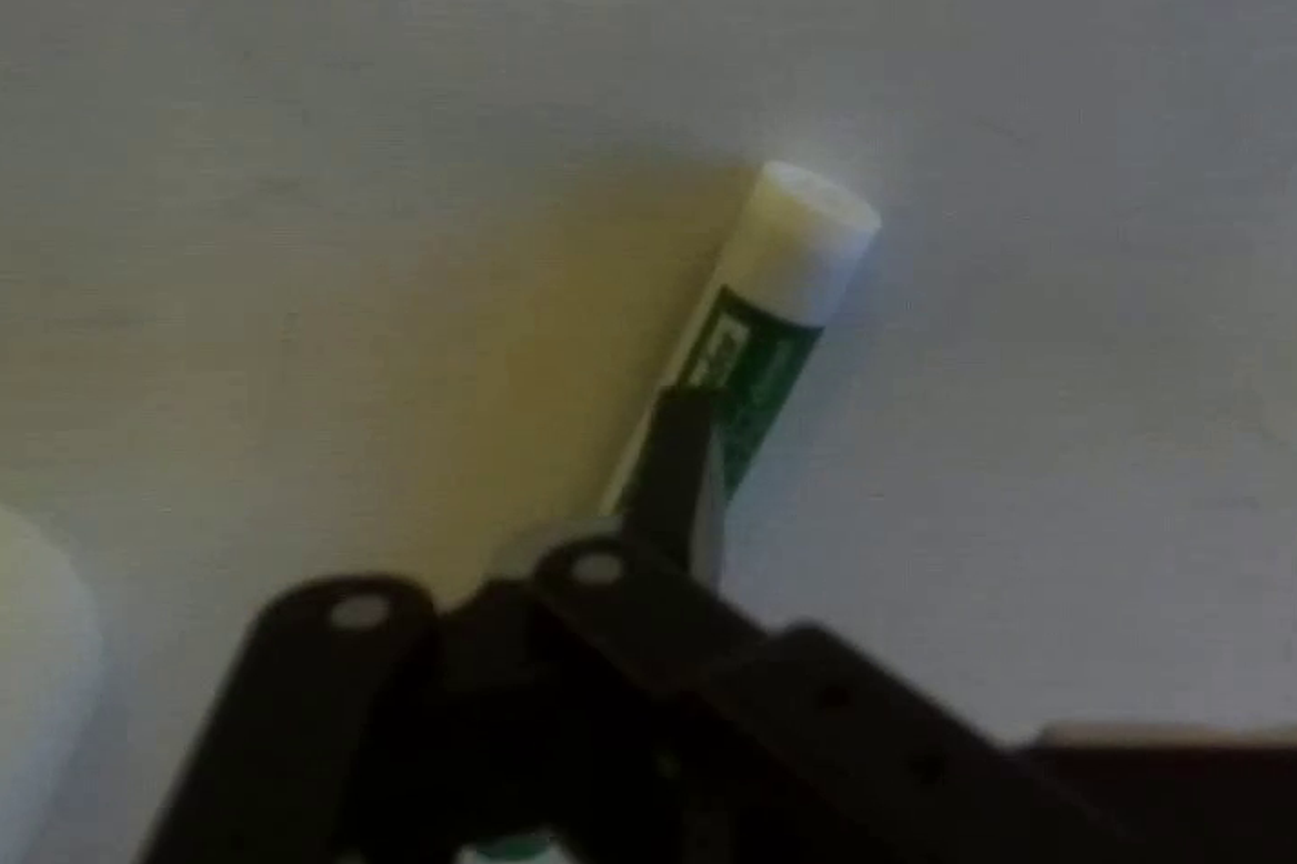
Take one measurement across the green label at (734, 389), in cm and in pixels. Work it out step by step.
Physical size ≈ 1.5 cm
Endpoints: (684, 364), (778, 412)
Apparent size = √((778 − 684)² + (412 − 364)²) = 106 px
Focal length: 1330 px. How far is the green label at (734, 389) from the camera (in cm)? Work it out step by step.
Depth = focal length × physical size / apparent size = 1330 × 1.5 / 106 = 18.8 cm
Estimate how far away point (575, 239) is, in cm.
19.6
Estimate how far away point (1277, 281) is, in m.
0.200
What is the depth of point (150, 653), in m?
0.217
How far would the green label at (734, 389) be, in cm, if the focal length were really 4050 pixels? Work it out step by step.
Depth = focal length × physical size / apparent size = 4050 × 1.5 / 106 = 57.3 cm
